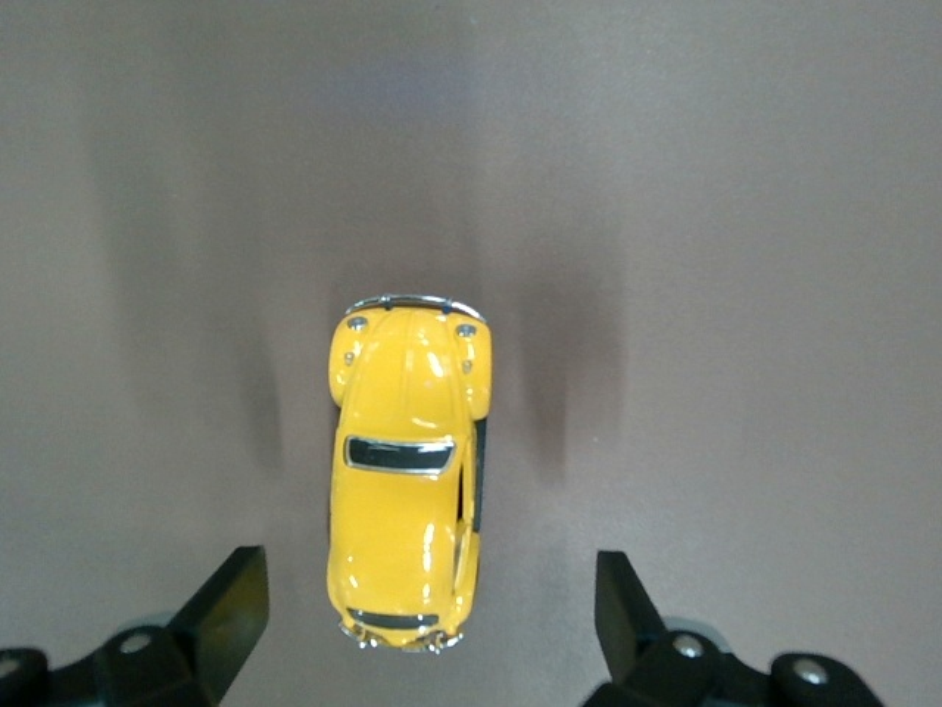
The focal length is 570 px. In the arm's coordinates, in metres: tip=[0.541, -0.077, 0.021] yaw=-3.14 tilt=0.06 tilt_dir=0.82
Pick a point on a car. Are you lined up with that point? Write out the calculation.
Car: at (405, 494)
Where the gripper would land: (437, 563)
Offset right in the image ~ -0.007 m
Offset up in the image ~ 0.025 m
Image right, in the arm's axes = (cos(yaw), sin(yaw)) = (cos(-3.14), sin(-3.14)) = (-1.000, -0.002)
Image up, in the arm's axes = (-sin(yaw), cos(yaw)) = (0.002, -1.000)
Move = offset right * image right + offset up * image up = -0.007 * (-1.000, -0.002) + 0.025 * (0.002, -1.000) = (0.007, -0.025) m
Goal = tip + move = (0.541, -0.077) + (0.007, -0.025) = (0.548, -0.102) m
Distance to move = sqrt(0.007**2 + (-0.025)**2) = 0.026 m
Lined up (within 0.02 m)? 0.026 >= 0.02, so no
